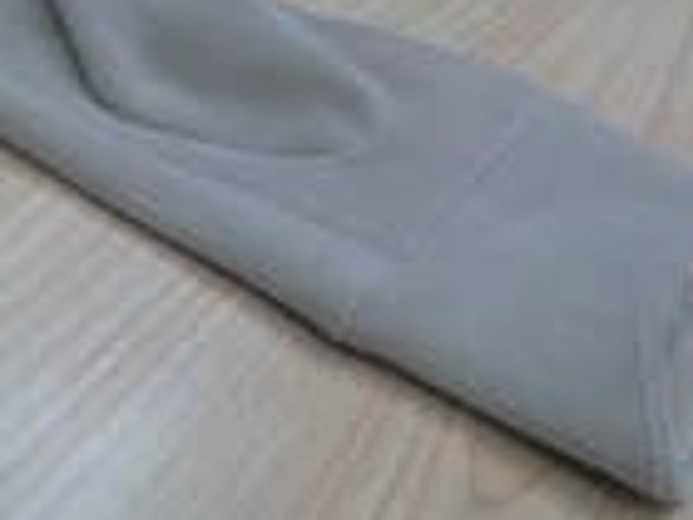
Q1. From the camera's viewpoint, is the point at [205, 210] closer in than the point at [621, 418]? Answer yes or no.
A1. no

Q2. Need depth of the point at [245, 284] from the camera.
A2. 192 mm

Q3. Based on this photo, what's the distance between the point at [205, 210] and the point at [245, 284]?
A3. 19 mm

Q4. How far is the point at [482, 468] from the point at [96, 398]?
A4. 61 mm

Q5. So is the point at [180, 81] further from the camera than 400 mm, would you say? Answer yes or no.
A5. no

